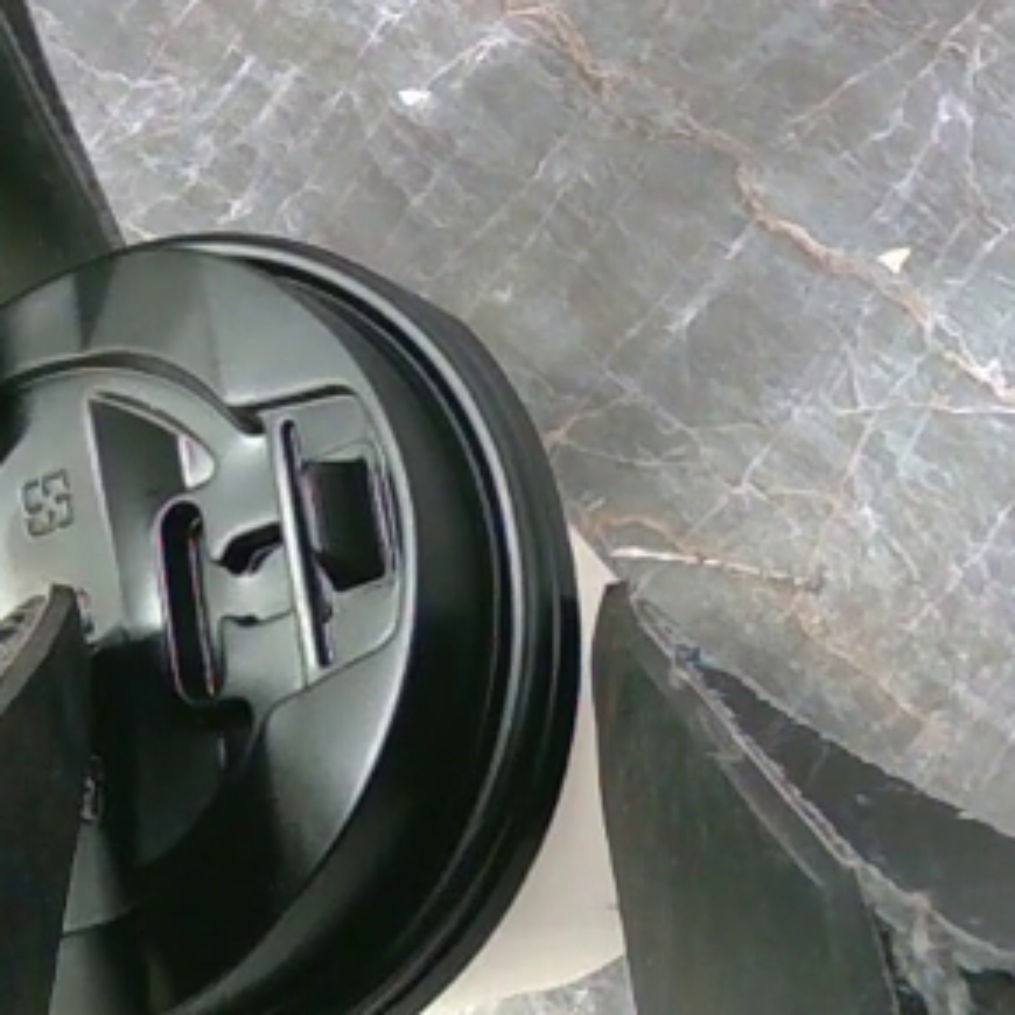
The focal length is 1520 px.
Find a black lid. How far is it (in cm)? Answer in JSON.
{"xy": [260, 453], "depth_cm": 14.8}
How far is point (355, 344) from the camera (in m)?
0.149
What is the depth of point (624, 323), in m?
0.269
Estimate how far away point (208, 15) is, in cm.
34.6
